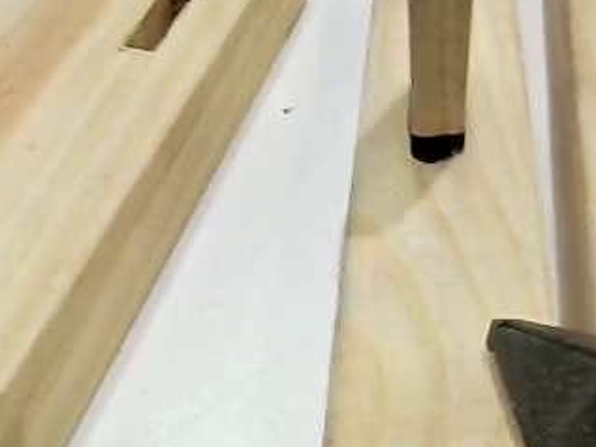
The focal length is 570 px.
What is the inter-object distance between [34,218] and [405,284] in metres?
0.083

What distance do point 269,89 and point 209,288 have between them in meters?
0.075

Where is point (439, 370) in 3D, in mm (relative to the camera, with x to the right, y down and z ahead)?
(24, 25, 99)

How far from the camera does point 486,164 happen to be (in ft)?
0.421

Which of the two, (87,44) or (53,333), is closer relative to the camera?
(53,333)

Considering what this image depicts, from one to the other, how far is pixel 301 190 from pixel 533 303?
0.218ft

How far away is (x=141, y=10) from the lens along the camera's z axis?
0.179 metres

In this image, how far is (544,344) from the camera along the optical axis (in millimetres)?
81

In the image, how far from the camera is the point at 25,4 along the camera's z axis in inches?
7.57

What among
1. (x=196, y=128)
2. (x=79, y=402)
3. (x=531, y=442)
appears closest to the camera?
(x=531, y=442)

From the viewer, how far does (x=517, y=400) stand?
0.090 meters

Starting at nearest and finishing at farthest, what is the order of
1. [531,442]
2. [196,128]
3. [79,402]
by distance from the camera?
[531,442] → [79,402] → [196,128]

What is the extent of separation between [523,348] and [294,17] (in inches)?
5.89

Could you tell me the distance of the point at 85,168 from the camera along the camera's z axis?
13.4cm

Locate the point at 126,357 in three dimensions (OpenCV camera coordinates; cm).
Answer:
(-3.9, 3.1, 12.5)

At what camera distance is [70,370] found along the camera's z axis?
11.2 centimetres

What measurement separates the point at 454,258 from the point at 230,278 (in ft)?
0.170

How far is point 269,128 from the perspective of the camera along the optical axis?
0.172 metres

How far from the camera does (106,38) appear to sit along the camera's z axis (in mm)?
171

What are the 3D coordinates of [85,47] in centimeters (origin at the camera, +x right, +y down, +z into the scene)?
(-6.3, -5.2, 16.9)

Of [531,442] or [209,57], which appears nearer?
[531,442]
